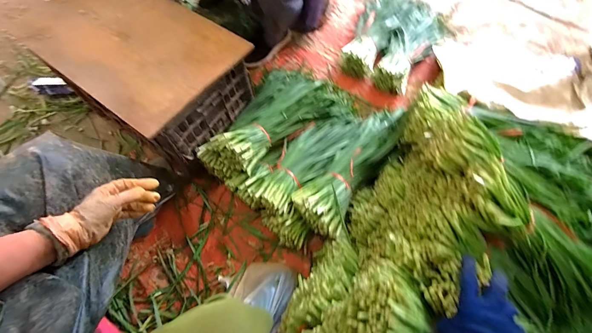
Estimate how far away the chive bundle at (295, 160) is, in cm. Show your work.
Opposite edges: (353, 118), (266, 208)
Physical size ~ 35.4 cm
Size in the image = sqrt((353 - 266)**2 + (208 - 118)**2) = 125 px
Focal length ~ 280 px
Depth = focal length * physical size / size in the image = 280 * 35.4 / 125 = 79.3 cm
